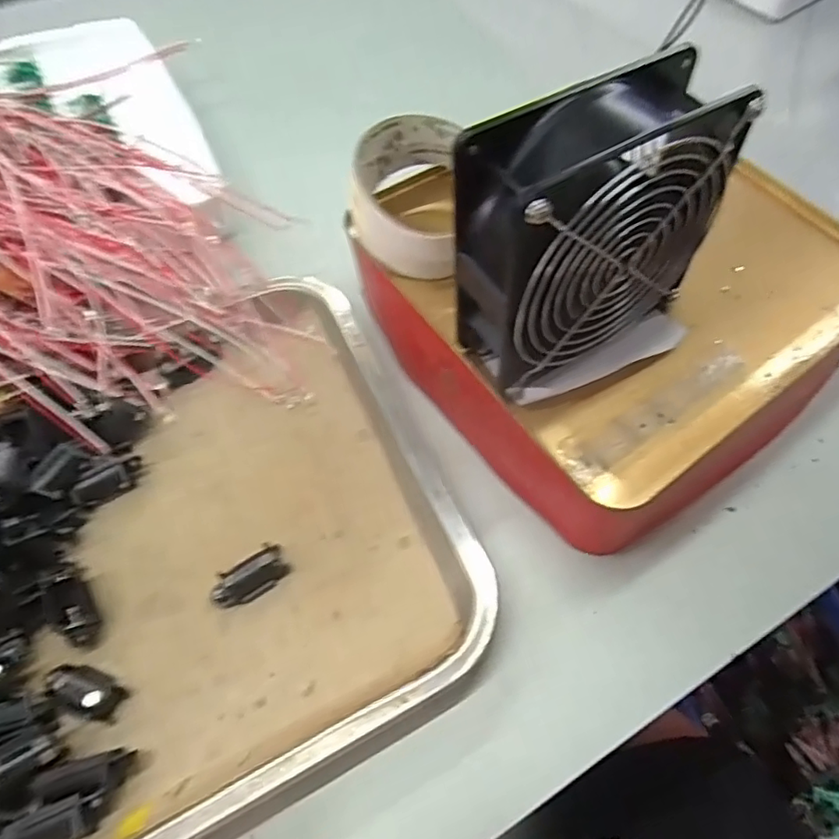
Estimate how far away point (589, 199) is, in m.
0.23
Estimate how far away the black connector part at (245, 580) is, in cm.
28.7
